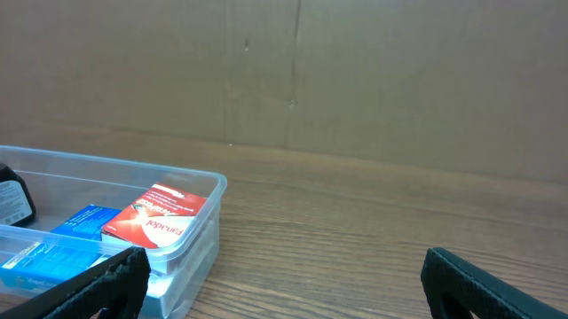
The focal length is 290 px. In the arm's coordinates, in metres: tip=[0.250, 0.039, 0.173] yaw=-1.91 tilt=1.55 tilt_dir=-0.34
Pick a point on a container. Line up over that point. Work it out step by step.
Container: pixel (74, 181)
Spot straight below the gripper: below the image
Error right in the image ≈ -0.264 m
Error up in the image ≈ 0.244 m
Image right, in the arm's axes = (cos(yaw), sin(yaw)) = (cos(-1.91), sin(-1.91)) = (-0.333, -0.943)
Image up, in the arm's axes = (-sin(yaw), cos(yaw)) = (0.943, -0.333)
Move = error right × image right + error up × image up = -0.264 × (-0.333, -0.943) + 0.244 × (0.943, -0.333) = (0.318, 0.168) m
Goal = tip + move = (0.250, 0.039) + (0.318, 0.168) = (0.568, 0.207) m
Length of the move = √(0.318² + 0.168²) = 0.360 m
Lined up to begin with (within 0.02 m)? 0.360 ≥ 0.02, so no
